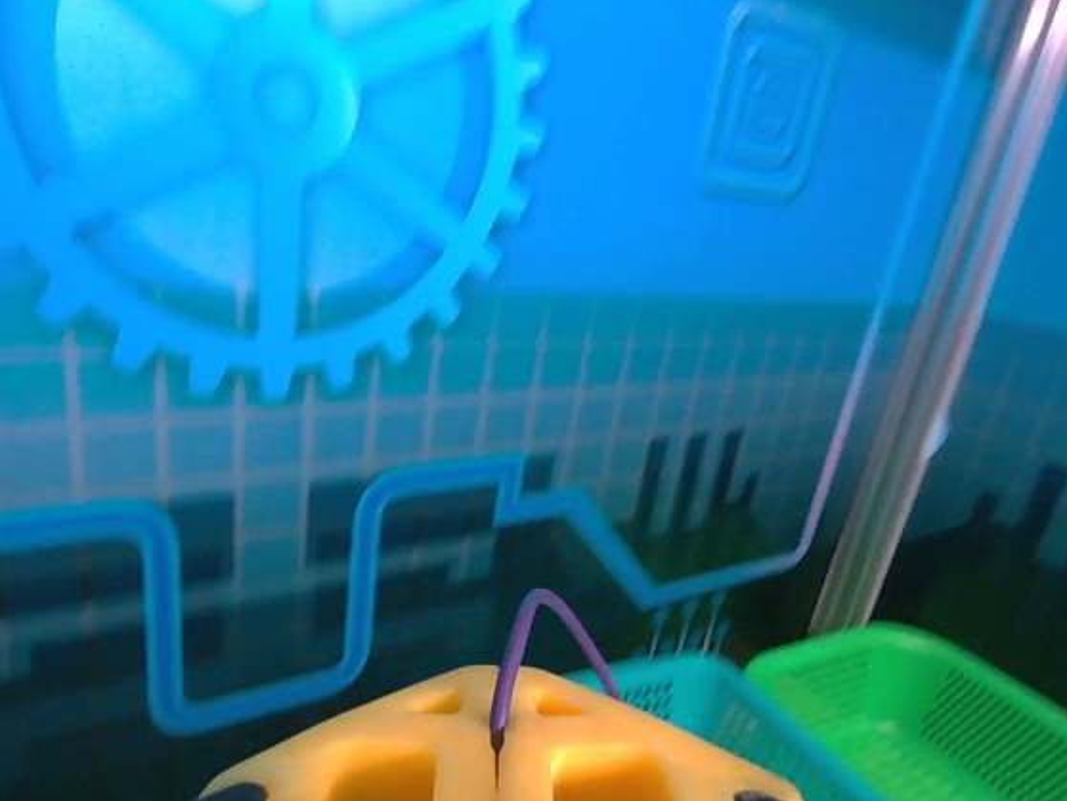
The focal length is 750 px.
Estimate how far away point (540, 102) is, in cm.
40.9
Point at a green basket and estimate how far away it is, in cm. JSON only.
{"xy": [993, 769], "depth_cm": 65.6}
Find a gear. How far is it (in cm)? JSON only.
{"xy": [41, 211], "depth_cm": 30.5}
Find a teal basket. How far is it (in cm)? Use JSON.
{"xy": [704, 694], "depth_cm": 61.2}
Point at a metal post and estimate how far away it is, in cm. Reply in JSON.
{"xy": [1045, 52], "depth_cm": 58.8}
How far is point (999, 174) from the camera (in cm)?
61.9
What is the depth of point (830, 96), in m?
0.53
